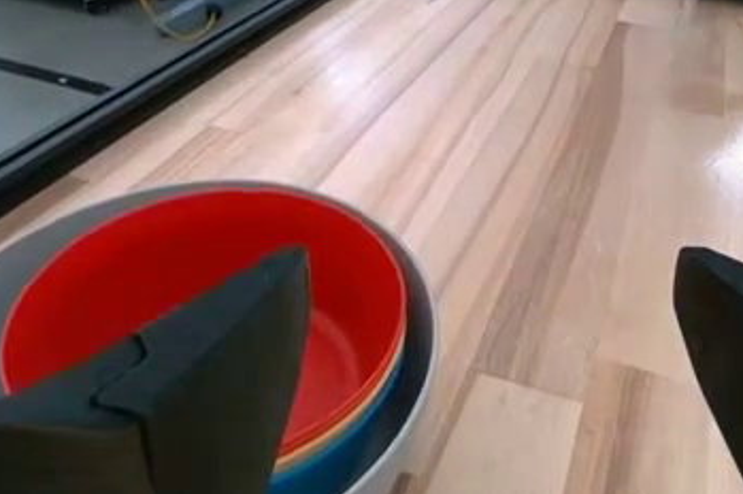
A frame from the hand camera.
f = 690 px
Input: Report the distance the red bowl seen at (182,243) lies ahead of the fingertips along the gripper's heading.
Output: 13.5 cm
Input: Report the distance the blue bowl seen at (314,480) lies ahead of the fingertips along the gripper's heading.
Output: 4.3 cm
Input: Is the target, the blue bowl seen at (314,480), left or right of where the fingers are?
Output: Left
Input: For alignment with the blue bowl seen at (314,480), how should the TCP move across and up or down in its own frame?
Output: Left 4.2 cm, down 8.2 cm
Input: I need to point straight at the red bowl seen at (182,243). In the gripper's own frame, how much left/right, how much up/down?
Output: Left 10.6 cm, down 6.1 cm
